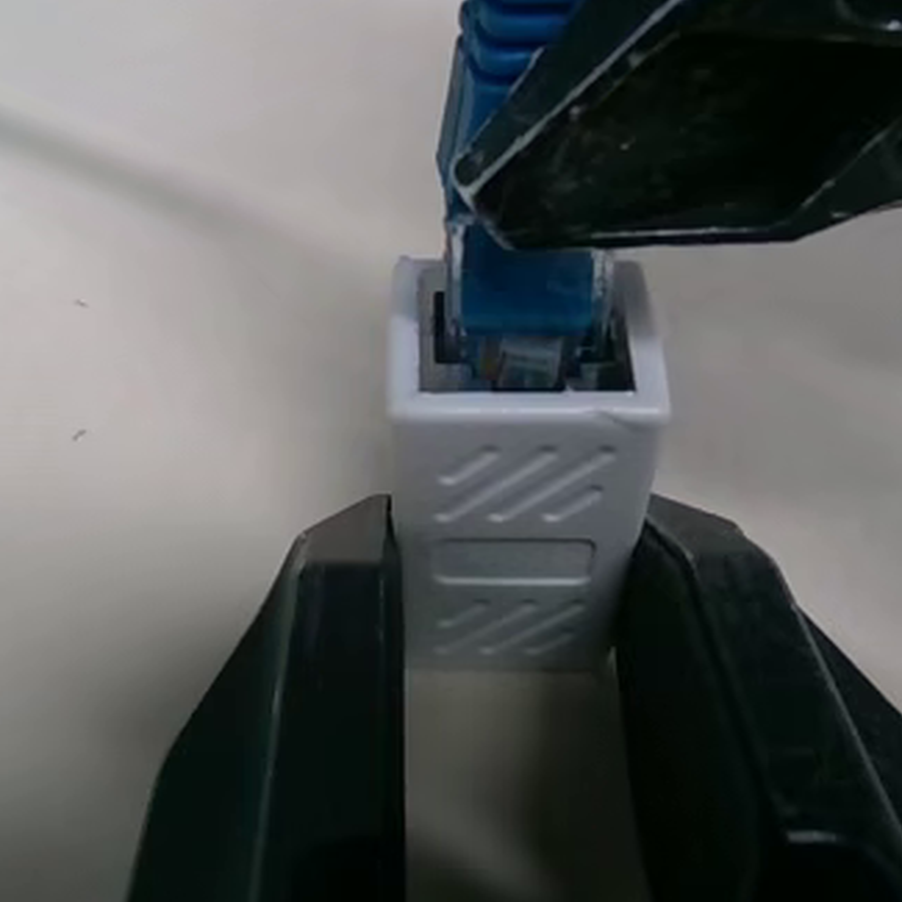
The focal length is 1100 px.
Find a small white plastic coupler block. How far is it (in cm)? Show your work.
Position in the image: (520, 489)
Edges: (395, 463), (653, 463)
Apparent size = 653 - 395 = 258 px
Actual size ≈ 1.9 cm
Depth = focal length × actual size / apparent size = 1100 × 1.9 / 258 = 8.1 cm
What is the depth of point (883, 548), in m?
0.10
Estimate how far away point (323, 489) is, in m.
0.11
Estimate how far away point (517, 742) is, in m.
0.09
